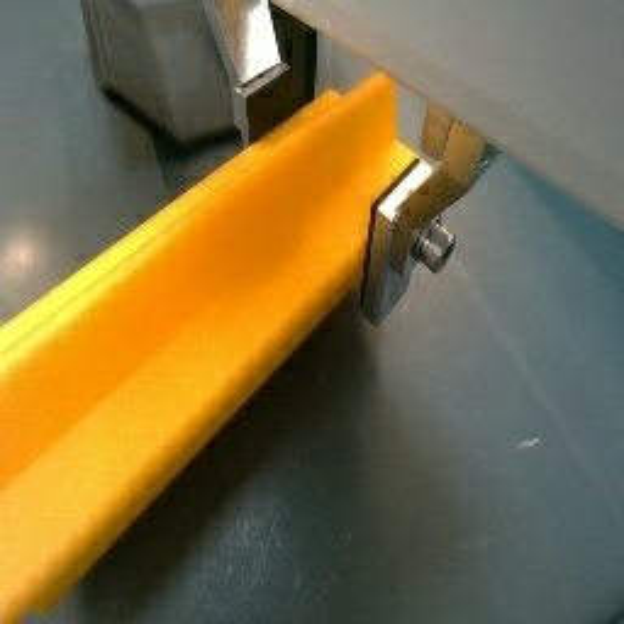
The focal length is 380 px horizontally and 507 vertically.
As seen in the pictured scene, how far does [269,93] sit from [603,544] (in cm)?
15.8

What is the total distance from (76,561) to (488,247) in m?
0.180

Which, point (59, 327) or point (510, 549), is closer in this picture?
point (59, 327)

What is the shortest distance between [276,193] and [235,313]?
32 mm

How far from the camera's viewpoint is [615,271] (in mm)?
174

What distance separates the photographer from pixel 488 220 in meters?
0.187

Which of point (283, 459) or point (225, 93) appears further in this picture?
point (225, 93)

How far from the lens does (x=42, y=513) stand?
0.293 ft

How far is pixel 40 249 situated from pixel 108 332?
0.334ft

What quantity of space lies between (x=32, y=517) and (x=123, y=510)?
0.78 inches

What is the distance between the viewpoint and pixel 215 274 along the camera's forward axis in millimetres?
113

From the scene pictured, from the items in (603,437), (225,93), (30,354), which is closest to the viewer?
(30,354)

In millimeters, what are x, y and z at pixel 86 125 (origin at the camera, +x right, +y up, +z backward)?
(-121, 78, -209)

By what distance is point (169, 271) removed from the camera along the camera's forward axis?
0.105 meters

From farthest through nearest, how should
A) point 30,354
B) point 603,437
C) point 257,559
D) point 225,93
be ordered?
point 225,93 > point 603,437 > point 257,559 > point 30,354

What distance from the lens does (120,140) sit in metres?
0.205

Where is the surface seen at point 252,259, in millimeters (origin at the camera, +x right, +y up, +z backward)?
(-16, 12, -119)

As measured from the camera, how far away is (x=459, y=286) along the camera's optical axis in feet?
0.550

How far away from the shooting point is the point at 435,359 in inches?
5.95

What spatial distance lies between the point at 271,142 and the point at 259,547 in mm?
98

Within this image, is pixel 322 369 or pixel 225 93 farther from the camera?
pixel 225 93

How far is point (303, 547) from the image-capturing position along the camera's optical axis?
0.120 meters

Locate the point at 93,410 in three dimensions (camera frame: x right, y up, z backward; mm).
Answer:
(-55, -19, -99)
